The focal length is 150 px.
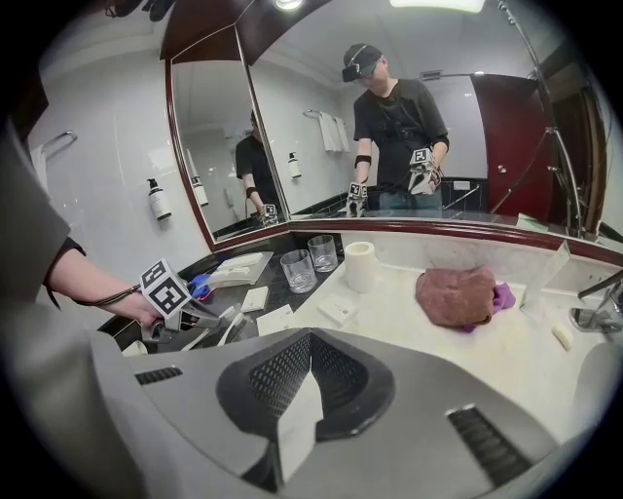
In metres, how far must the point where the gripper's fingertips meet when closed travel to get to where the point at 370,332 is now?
0.191

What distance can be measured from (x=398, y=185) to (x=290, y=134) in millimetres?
796

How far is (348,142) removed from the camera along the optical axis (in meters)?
1.350

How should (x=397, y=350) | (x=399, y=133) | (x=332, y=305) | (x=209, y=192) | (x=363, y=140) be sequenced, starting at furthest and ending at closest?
(x=209, y=192) > (x=363, y=140) > (x=399, y=133) > (x=332, y=305) > (x=397, y=350)

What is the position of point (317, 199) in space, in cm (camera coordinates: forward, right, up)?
(115.2, 3.2, 43.7)

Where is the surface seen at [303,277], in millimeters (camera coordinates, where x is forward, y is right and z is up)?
(365, -27, -61)

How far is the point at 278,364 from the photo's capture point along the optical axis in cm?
6.8

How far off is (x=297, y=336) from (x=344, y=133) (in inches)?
68.05

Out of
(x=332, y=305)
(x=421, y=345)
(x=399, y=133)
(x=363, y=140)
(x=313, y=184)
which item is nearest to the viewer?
(x=421, y=345)

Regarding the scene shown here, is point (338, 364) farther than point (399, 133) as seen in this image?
No

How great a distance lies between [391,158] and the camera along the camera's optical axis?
72.4 cm

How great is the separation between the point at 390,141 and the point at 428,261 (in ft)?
2.591

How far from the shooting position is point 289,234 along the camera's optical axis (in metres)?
0.594

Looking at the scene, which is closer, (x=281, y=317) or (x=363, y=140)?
(x=281, y=317)

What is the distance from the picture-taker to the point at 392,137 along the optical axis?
0.661 m

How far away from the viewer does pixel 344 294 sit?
1.114 ft

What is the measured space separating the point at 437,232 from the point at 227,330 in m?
0.536

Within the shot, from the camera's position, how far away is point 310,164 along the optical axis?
1.029 meters

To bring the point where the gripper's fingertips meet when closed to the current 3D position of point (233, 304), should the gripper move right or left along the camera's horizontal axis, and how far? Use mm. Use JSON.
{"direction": "left", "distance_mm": 235}

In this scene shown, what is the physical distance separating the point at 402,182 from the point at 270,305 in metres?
0.942

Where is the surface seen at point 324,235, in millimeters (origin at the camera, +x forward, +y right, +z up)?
(455, 34, 55)

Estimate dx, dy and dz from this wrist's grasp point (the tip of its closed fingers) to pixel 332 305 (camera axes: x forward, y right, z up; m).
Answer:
(0.189, 0.046, -0.057)

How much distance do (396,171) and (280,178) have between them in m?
0.709

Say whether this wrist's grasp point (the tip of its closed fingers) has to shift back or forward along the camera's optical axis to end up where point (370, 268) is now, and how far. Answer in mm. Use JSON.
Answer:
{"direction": "forward", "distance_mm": 190}

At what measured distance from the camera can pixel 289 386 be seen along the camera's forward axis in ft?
0.239

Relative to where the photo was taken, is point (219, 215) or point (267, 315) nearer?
point (267, 315)

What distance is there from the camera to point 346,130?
1.285 meters
